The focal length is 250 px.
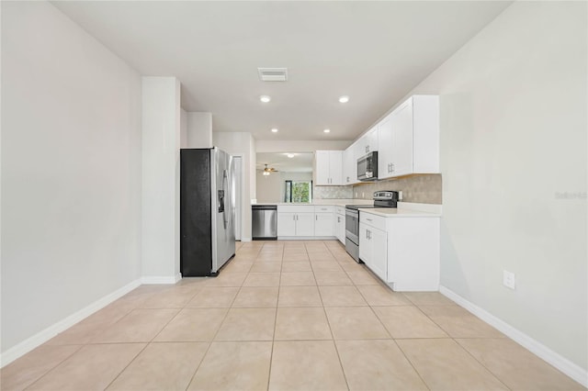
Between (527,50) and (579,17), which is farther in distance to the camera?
(527,50)

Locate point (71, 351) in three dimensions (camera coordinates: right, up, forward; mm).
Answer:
(-1531, -1070, 1714)

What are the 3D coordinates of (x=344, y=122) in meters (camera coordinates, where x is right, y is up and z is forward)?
(0.98, 1.43, 4.88)

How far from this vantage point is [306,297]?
2582 millimetres

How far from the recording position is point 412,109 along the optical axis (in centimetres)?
273

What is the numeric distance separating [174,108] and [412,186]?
3195 mm

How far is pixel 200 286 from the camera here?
9.58 ft

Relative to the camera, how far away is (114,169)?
2555mm

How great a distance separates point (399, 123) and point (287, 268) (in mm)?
2450

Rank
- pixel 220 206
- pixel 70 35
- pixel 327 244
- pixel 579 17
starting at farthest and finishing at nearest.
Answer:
pixel 327 244 > pixel 220 206 > pixel 70 35 > pixel 579 17

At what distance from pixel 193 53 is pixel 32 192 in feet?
5.91

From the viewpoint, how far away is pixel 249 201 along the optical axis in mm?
5840

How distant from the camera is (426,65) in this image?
108 inches

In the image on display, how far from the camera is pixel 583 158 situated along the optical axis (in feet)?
4.63

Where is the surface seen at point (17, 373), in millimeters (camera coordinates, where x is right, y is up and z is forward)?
(-1659, -1068, 1498)

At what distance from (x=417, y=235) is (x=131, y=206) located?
125 inches

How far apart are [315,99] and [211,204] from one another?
213 cm

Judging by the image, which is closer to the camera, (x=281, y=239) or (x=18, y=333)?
(x=18, y=333)

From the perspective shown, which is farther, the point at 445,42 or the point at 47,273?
the point at 445,42

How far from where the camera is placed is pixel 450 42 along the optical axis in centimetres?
233

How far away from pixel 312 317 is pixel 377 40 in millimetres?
2559

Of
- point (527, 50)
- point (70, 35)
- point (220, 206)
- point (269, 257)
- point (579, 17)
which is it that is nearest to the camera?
point (579, 17)

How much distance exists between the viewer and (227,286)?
9.55 ft
